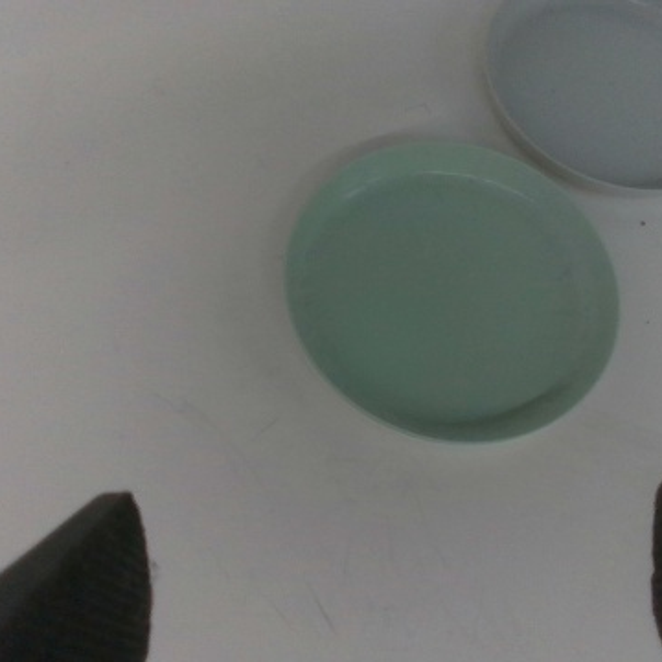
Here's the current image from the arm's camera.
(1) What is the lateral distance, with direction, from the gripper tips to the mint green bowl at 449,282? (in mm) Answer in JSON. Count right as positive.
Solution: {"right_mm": 36}
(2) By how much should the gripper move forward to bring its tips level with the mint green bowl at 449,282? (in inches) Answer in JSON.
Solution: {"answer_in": 13.5}
